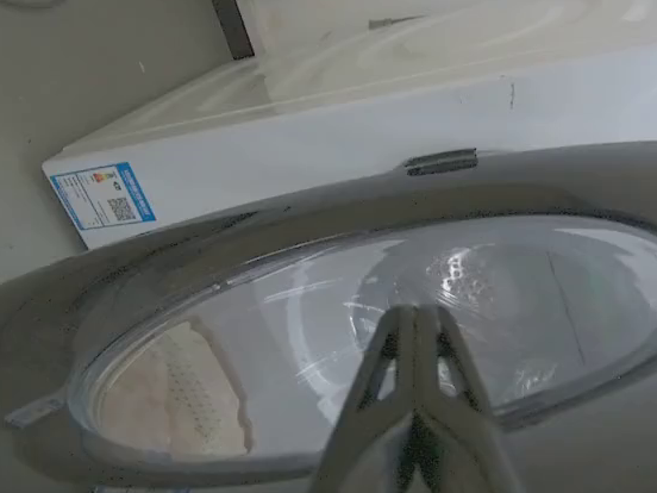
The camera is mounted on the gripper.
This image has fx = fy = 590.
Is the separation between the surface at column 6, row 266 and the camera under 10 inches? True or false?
False.
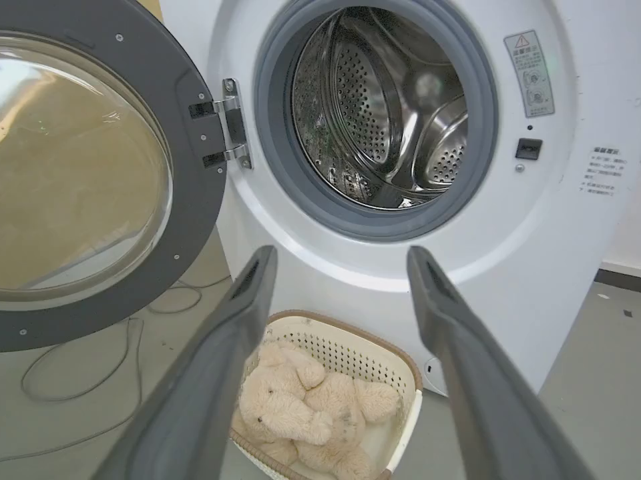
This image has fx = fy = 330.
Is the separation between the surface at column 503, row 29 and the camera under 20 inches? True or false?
True.
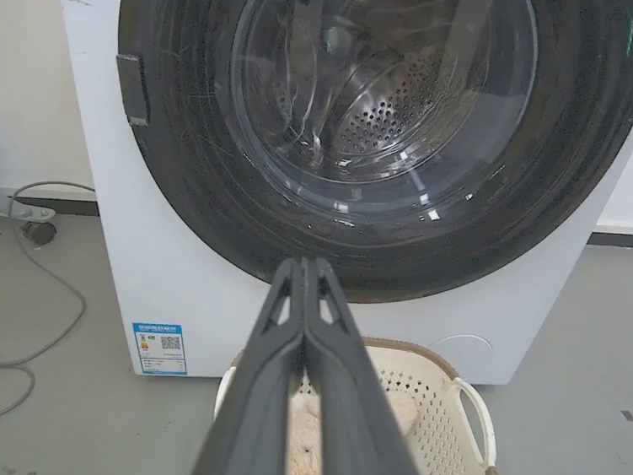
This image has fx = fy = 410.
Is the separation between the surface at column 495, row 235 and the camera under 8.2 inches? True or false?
False.
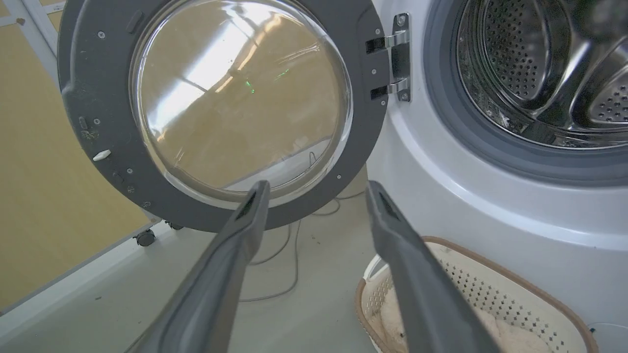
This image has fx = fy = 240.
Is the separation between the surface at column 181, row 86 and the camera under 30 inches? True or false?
True.
